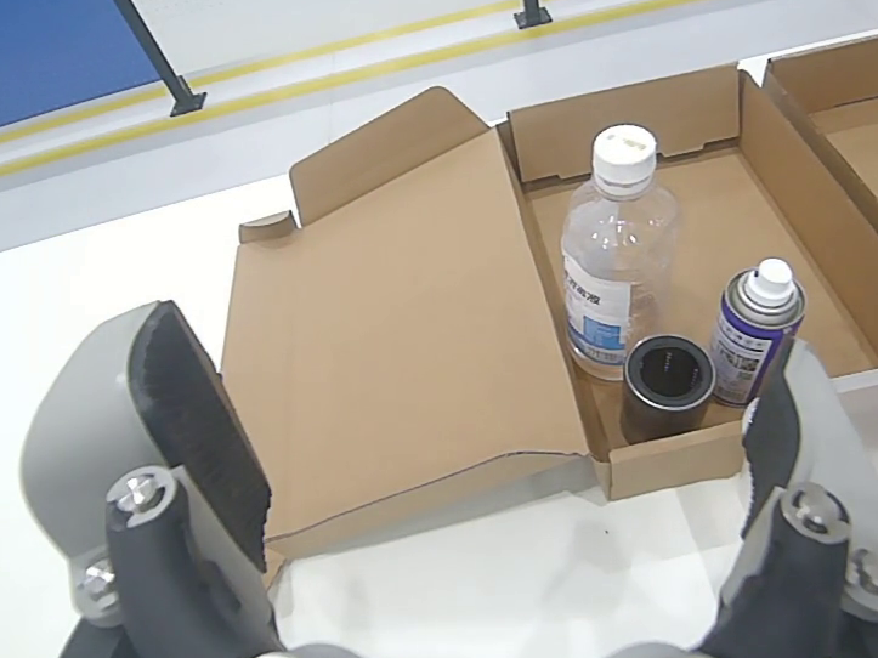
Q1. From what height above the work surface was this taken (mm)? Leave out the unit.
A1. 369

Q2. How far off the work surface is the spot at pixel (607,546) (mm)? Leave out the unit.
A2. 0

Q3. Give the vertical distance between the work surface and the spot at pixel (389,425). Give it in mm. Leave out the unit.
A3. 33

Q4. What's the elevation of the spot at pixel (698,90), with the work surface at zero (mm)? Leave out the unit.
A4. 57

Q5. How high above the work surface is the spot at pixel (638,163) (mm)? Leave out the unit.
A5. 181

